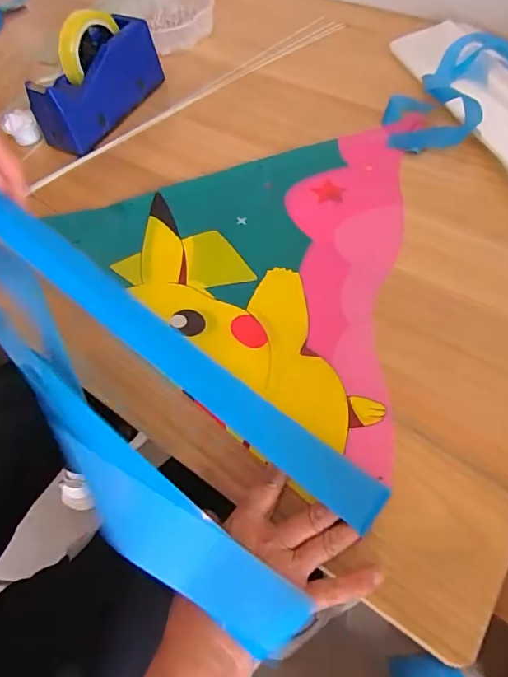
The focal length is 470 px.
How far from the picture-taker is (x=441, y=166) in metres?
0.555

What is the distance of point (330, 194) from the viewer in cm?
55.2

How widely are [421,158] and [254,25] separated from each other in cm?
43.4

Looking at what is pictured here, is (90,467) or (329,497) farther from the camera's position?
(329,497)

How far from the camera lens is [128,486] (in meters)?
0.326

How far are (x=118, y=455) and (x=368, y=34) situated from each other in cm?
78.3

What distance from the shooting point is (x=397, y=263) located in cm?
49.0

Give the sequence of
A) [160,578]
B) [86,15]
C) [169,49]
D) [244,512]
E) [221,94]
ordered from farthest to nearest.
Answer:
[169,49]
[221,94]
[86,15]
[244,512]
[160,578]

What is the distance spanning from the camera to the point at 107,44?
60.1cm

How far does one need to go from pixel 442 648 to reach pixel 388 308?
275 mm

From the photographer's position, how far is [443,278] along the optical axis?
0.483m

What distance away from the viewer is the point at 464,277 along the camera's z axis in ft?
1.583

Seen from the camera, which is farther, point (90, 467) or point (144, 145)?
point (144, 145)

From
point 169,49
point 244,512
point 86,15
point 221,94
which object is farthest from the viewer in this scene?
point 169,49

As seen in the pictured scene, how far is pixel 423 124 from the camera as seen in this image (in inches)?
23.05

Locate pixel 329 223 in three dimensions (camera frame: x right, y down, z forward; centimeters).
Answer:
(8.9, -13.5, 52.8)

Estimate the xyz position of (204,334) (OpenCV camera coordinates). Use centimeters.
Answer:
(-4.8, -0.6, 46.6)

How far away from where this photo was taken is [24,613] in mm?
396

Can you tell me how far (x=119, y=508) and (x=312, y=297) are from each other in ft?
0.885

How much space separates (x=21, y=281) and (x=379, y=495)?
1.128ft

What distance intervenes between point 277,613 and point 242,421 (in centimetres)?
12.7

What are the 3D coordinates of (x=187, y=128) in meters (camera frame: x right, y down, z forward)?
(-0.096, -0.306, 0.651)
